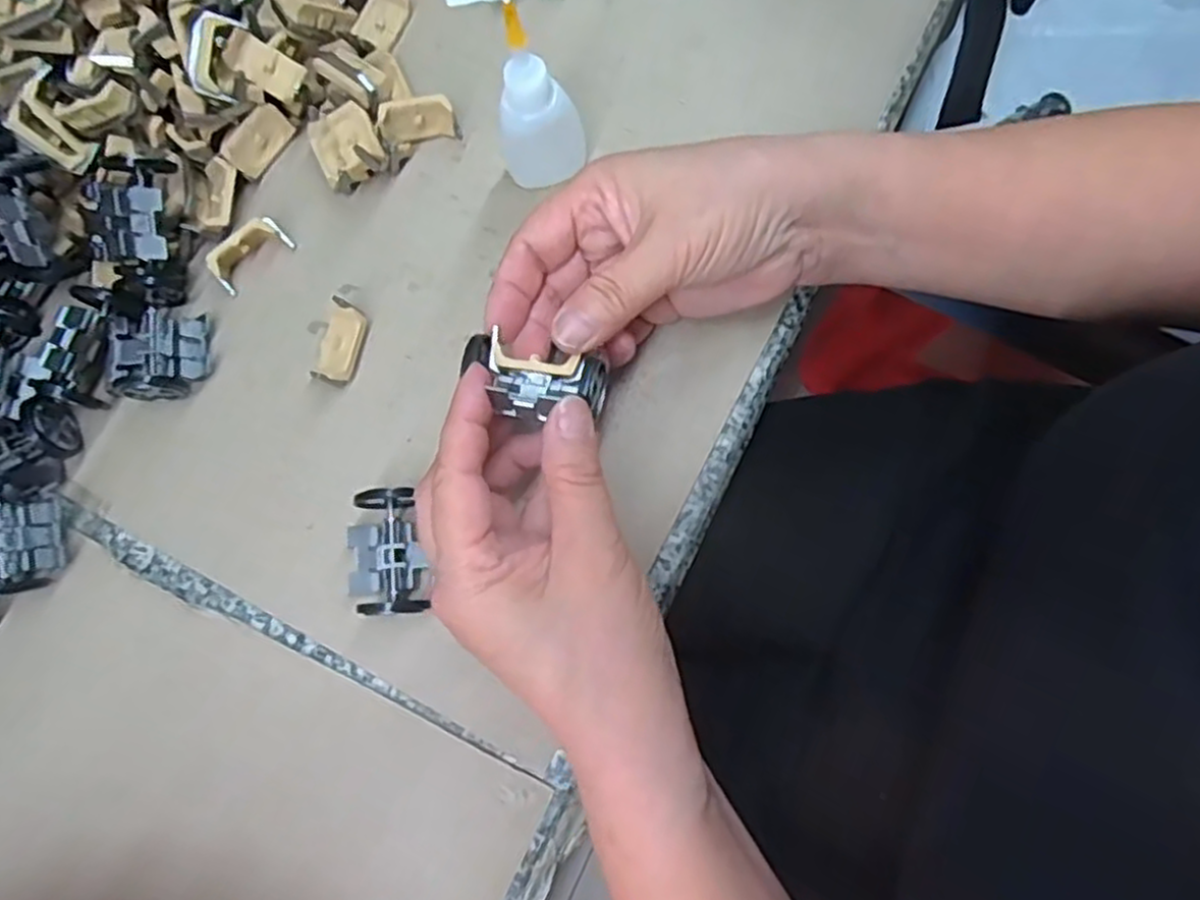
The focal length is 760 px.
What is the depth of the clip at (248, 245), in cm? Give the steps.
Opposite edges: (215, 279), (280, 227)
True size ~ 3.6 cm
Size in pixels = sqrt((280 - 215)**2 + (279 - 227)**2) = 83 px
Distance from the camera = focal length * true size / size in pixels = 760 * 3.6 / 83 = 33.0 cm
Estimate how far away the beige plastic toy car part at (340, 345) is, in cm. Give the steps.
Opposite edges: (351, 304), (329, 382)
True size ~ 3.5 cm
Size in pixels = sqrt((351 - 329)**2 + (382 - 304)**2) = 81 px
Distance from the camera = focal length * true size / size in pixels = 760 * 3.5 / 81 = 32.8 cm
